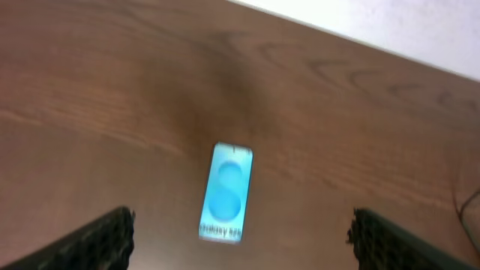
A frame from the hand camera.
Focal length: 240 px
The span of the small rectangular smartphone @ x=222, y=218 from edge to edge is 6.7 cm.
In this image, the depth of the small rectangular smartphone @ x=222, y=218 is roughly 38.1 cm.
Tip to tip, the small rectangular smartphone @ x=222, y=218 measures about 15.4 cm.
